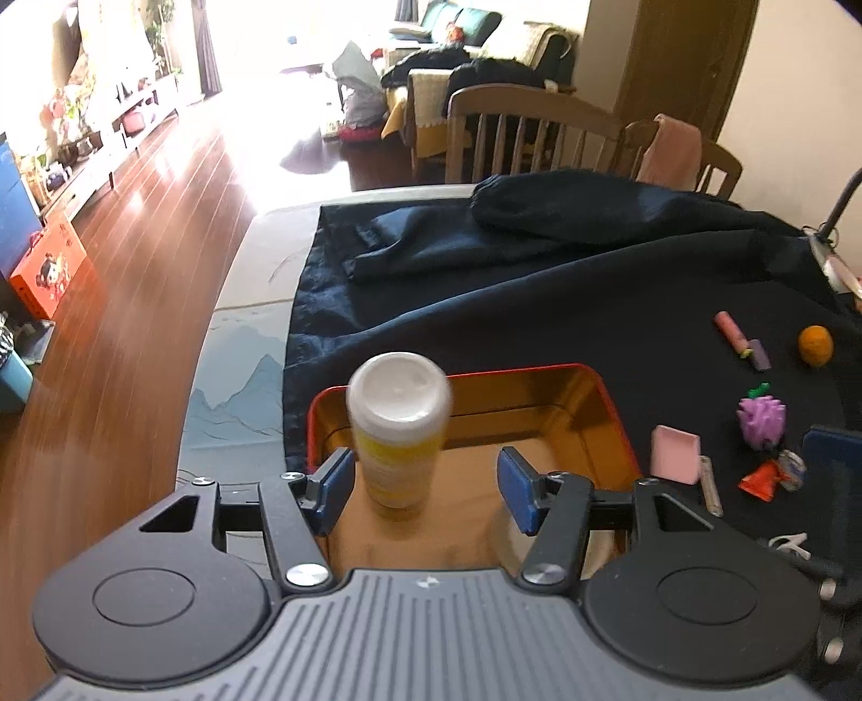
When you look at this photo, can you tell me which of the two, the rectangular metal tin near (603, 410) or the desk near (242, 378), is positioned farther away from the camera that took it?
the desk

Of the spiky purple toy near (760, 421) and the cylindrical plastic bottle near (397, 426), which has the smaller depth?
the cylindrical plastic bottle

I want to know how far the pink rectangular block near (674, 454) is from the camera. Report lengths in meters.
approx. 0.277m

